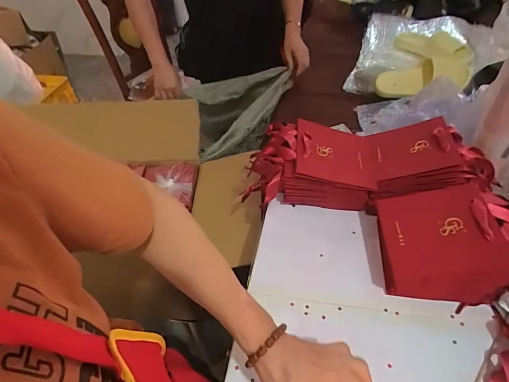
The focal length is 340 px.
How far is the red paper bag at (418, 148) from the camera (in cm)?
59.5
